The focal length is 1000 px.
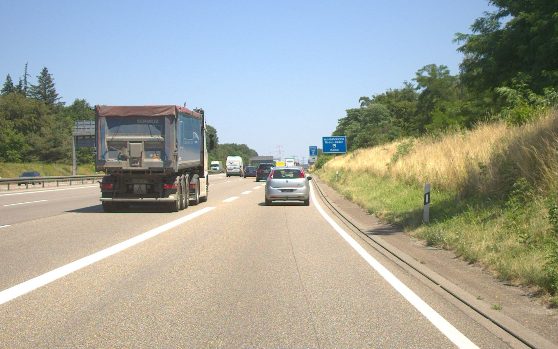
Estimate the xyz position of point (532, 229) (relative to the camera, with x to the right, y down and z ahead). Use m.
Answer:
(4.20, 0.95, 16.36)

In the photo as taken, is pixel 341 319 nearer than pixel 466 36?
Yes

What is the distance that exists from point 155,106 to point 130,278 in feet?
55.3

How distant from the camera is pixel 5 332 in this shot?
29.1 ft

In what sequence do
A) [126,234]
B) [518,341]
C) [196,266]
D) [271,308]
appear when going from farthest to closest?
1. [126,234]
2. [196,266]
3. [271,308]
4. [518,341]

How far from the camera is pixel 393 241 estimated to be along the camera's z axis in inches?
784

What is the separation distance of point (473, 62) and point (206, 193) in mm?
14065

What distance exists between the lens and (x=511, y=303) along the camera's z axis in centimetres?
1111

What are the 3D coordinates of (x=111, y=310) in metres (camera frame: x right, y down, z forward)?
(-1.68, 1.40, 10.09)

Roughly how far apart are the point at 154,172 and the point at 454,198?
359 inches

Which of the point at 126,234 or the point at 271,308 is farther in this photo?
the point at 126,234

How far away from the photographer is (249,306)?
10.7m

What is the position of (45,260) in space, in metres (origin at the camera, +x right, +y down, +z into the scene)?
(-3.61, 1.38, 15.51)

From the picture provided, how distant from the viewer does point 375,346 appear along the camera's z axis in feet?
27.1

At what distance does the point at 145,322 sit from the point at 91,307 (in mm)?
1035

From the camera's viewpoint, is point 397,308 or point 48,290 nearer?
point 397,308

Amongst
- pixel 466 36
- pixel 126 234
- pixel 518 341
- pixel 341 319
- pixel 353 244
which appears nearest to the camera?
pixel 518 341

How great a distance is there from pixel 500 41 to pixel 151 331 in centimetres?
3527

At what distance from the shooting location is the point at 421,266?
595 inches

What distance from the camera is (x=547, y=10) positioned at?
41.0m

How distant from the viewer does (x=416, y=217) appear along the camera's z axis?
23.9 metres

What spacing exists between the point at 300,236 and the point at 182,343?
12.9 m

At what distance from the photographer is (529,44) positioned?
40.6 metres
